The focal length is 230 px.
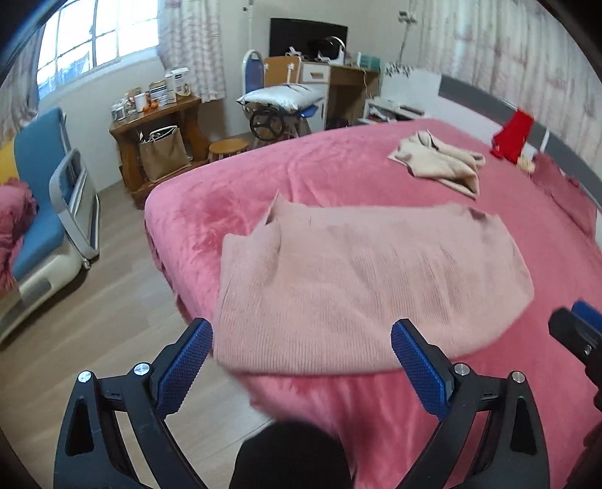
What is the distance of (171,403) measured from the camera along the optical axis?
2.40 inches

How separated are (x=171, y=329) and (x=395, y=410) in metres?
0.777

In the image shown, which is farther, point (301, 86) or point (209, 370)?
point (301, 86)

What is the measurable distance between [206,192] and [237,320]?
317 mm

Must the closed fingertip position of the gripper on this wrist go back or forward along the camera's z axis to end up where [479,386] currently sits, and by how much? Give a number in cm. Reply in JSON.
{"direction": "back", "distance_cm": 7.8}

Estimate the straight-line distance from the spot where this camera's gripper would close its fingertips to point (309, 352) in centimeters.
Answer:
10.9

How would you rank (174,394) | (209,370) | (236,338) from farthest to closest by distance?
(209,370)
(236,338)
(174,394)

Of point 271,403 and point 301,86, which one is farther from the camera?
point 301,86

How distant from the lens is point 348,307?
0.831 ft

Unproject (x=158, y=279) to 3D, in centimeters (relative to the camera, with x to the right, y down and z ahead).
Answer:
(-60.5, 10.2, 84.9)

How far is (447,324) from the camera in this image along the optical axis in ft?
0.792

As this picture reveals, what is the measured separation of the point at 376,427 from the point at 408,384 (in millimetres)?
62

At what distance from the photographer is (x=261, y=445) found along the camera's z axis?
0.532 feet

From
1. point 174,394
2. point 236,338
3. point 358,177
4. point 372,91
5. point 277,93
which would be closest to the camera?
point 174,394

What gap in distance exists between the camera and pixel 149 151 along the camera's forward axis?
956 millimetres

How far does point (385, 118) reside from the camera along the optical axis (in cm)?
159.0

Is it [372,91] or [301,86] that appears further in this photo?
[372,91]

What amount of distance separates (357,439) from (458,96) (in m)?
2.038

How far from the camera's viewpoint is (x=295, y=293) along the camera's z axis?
267mm

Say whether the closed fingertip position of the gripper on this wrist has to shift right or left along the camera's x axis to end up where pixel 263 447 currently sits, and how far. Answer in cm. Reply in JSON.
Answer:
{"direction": "left", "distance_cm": 3.5}

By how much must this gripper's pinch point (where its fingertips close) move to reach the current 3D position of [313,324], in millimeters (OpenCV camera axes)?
(13, 38, 109)

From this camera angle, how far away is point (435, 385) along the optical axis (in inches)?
2.49

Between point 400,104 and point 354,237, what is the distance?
1905 mm

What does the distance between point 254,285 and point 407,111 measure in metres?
1.876

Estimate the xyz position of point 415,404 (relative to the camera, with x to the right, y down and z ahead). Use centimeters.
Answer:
(12.7, 16.7, 19.8)

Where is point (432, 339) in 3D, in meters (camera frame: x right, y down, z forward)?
(0.149, 0.096, 0.221)

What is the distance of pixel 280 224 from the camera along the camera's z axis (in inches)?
13.59
